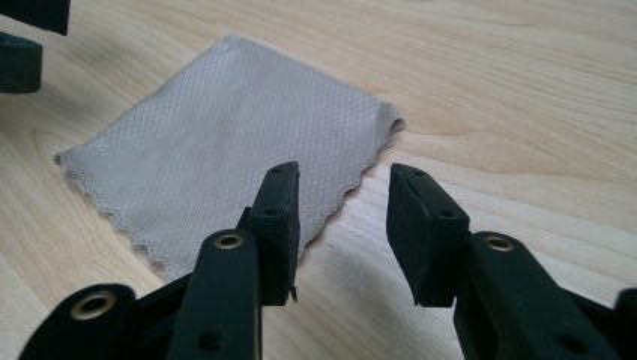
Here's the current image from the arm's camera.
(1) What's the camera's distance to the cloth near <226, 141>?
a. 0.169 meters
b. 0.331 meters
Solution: a
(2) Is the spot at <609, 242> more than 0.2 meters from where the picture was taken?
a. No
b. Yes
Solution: a
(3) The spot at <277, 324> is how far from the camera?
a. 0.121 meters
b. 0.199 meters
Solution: a
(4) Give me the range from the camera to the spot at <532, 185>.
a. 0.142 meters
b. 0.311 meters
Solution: a
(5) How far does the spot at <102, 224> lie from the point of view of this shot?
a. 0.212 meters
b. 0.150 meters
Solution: b
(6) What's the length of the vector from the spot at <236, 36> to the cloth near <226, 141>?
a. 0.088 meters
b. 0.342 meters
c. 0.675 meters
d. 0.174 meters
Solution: a
